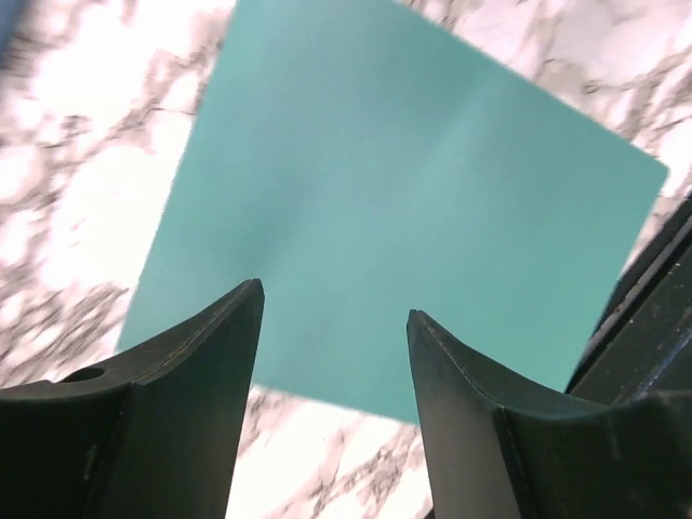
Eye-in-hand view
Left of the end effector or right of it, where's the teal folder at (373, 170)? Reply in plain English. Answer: From what I can see, right.
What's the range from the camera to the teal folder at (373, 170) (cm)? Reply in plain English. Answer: Its depth is about 25.4 cm.
